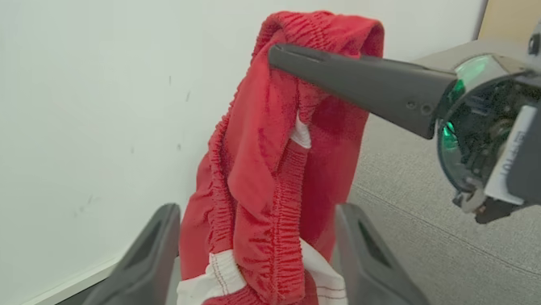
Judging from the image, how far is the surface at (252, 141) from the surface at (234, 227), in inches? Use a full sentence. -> A straight line from the surface at (252, 141) to the surface at (234, 227) would be 1.7in long.
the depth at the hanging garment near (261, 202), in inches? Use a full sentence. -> From where the picture was taken, the hanging garment near (261, 202) is about 7.3in away.
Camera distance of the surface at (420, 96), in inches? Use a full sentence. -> The z-distance from the camera to the surface at (420, 96) is 6.5in.
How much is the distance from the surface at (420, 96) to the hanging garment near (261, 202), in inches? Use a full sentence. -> Measured point to point, the surface at (420, 96) and the hanging garment near (261, 202) are 3.3in apart.
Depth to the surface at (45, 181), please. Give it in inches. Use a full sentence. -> From the viewpoint of this photo, the surface at (45, 181) is 22.6in away.
